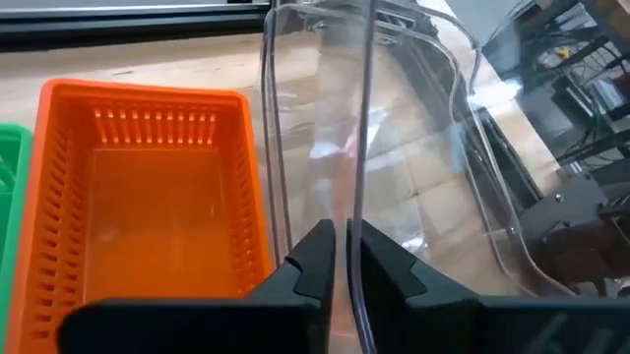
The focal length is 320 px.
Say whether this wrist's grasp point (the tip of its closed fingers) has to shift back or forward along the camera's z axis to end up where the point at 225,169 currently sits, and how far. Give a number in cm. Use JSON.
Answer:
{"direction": "forward", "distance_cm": 13.2}

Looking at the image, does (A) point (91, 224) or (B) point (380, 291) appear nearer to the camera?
(B) point (380, 291)

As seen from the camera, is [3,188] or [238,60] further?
[238,60]

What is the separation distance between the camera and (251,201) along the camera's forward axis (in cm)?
19.8

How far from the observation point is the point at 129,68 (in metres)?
0.263

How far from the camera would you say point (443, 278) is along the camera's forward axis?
65 millimetres

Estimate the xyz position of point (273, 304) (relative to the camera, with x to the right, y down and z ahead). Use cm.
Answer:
(-0.5, 1.4, 3.4)

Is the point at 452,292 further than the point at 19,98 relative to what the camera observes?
No

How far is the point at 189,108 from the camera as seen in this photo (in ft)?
0.697

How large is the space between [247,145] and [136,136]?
0.275 feet

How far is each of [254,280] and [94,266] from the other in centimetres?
10.0

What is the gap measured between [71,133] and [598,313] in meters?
0.242

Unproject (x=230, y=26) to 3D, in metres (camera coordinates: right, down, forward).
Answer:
(-0.085, -0.152, 0.313)

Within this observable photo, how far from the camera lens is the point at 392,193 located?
306 mm

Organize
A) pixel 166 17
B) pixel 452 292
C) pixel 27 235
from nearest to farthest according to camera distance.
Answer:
pixel 452 292 < pixel 27 235 < pixel 166 17

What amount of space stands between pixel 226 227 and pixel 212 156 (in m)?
0.058

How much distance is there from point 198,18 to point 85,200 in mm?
193

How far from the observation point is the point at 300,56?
330 millimetres

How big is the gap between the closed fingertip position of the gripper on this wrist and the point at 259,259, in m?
0.092

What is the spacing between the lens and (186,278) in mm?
209

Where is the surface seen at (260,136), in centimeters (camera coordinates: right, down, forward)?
(-4.9, -3.7, 27.7)

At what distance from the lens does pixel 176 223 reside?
221 mm

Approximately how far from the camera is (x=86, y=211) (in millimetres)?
204

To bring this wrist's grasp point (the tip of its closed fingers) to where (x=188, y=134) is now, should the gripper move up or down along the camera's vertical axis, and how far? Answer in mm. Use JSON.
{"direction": "up", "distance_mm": 52}

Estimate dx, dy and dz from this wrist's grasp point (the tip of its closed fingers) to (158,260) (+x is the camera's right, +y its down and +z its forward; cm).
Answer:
(-11.4, 3.4, 9.8)

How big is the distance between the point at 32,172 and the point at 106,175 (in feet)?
0.209

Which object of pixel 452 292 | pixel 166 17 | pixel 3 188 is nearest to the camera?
pixel 452 292
